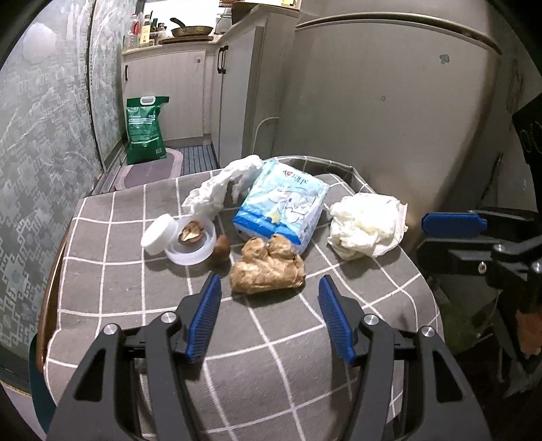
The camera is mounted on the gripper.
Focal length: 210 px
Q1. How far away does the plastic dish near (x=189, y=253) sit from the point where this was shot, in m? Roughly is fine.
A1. The camera is 0.14 m from the plastic dish near (x=189, y=253).

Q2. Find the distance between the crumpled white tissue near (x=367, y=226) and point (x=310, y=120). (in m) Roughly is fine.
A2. Approximately 0.26 m.

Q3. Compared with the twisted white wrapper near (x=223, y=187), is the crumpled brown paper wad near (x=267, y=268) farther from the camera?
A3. No.

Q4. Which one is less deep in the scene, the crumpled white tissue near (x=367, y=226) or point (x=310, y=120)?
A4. The crumpled white tissue near (x=367, y=226).

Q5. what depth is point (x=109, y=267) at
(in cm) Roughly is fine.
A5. Estimated at 11 cm.

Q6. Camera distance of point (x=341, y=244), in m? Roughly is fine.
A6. Maybe 0.15 m.

